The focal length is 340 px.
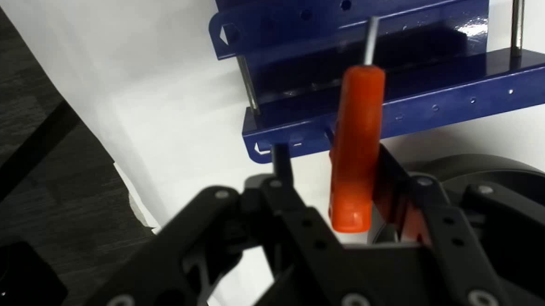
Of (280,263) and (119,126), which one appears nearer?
(280,263)

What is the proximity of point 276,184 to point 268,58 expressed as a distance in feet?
0.371

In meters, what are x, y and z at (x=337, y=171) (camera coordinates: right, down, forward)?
(0.030, 0.008, 0.155)

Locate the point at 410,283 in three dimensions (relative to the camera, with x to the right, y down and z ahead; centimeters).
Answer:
(3.4, 3.2, 8.2)

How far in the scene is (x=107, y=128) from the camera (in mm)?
248

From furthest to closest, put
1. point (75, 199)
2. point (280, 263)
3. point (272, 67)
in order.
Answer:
point (75, 199) > point (272, 67) > point (280, 263)

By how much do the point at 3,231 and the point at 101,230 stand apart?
44.8 centimetres

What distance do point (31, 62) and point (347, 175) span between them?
132.8 centimetres

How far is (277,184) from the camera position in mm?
126

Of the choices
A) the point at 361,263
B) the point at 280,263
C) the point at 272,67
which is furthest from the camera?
the point at 272,67

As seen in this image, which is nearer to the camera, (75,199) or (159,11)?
(159,11)

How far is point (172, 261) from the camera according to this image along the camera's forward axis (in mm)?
85

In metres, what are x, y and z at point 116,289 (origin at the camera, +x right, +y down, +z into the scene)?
(-0.035, 0.030, 0.076)

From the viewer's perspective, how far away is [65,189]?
1422mm

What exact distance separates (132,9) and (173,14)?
2.7 centimetres

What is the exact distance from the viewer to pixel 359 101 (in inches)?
5.72

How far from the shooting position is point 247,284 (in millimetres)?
308

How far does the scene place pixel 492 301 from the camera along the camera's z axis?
0.069 m

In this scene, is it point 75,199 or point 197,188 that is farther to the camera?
point 75,199

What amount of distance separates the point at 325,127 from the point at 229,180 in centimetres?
10.0

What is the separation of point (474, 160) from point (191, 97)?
20.1 centimetres

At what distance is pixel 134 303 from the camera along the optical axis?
0.072 metres

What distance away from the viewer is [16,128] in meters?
1.244
